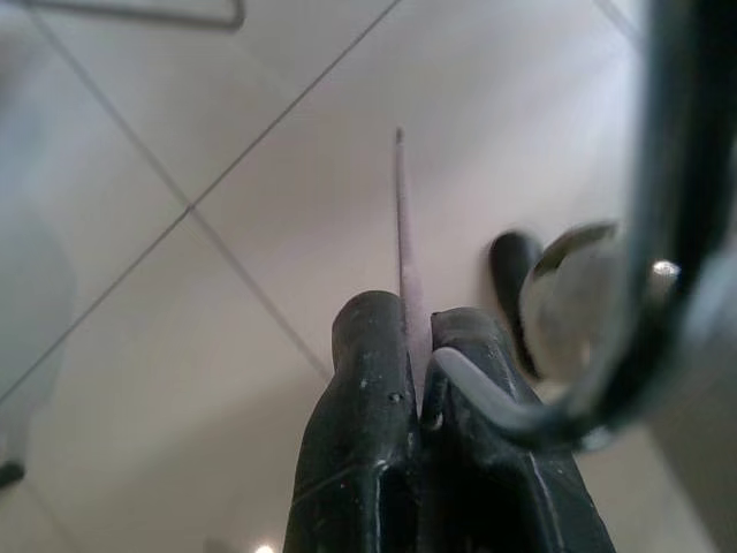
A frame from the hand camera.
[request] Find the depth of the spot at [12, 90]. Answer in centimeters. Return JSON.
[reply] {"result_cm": 75.1}
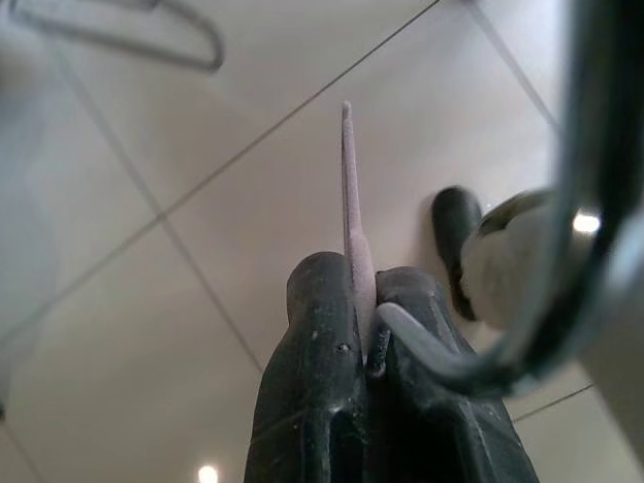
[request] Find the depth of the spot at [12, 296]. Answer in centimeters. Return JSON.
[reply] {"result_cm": 81.2}
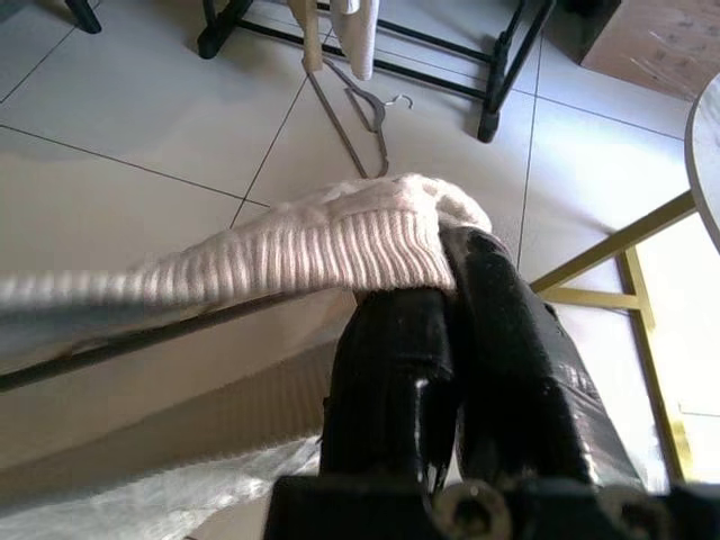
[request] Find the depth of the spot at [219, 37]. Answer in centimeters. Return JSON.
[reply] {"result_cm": 101.4}
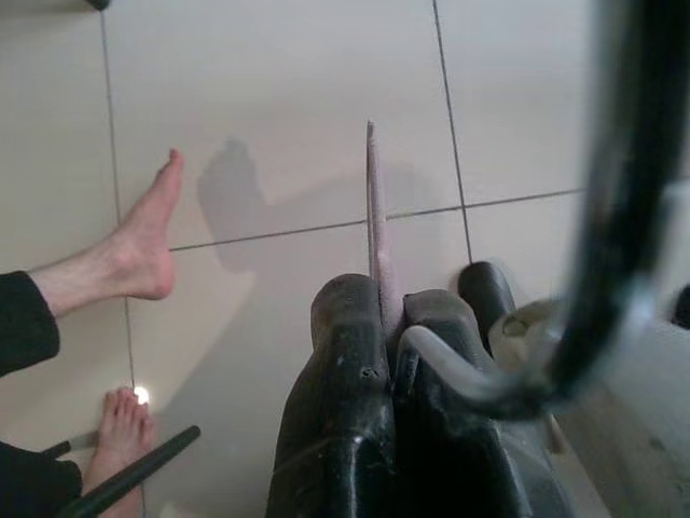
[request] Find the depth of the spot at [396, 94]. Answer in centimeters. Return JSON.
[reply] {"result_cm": 64.9}
